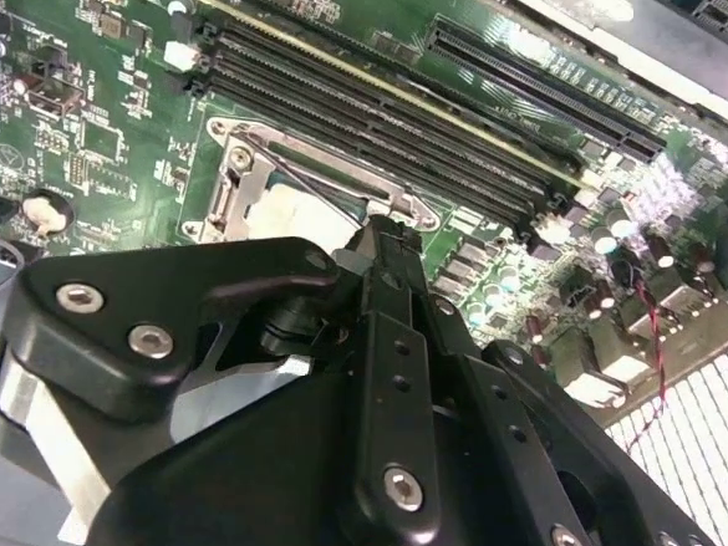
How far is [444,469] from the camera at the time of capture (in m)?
0.079

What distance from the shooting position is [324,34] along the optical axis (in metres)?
0.163

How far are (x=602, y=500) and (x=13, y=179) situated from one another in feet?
0.851

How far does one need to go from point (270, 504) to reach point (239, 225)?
0.169 m

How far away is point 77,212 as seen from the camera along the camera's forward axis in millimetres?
230

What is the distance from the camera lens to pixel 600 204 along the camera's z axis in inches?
7.75

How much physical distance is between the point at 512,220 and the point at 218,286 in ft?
0.478

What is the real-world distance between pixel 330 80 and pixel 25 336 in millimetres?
138

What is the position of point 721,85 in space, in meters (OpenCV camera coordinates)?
(0.072, -0.038, 0.100)

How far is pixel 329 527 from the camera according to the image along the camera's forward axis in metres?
0.061

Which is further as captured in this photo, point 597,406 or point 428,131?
point 597,406

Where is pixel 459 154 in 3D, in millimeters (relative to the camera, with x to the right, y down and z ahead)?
(37, -45, 190)

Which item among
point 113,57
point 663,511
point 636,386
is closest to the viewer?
point 663,511

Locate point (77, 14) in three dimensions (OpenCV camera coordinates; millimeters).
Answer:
(-102, -92, 171)

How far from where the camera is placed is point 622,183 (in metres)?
0.190

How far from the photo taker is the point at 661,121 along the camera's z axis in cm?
17.3

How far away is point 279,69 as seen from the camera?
177 millimetres

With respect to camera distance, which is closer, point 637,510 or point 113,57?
point 637,510

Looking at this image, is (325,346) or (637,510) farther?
(325,346)

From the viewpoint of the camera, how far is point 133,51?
178mm

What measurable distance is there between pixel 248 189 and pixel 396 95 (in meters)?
0.071

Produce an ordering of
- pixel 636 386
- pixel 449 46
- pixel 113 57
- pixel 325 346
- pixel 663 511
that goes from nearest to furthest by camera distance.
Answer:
pixel 663 511 → pixel 325 346 → pixel 449 46 → pixel 113 57 → pixel 636 386

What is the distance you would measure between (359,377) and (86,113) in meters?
0.180
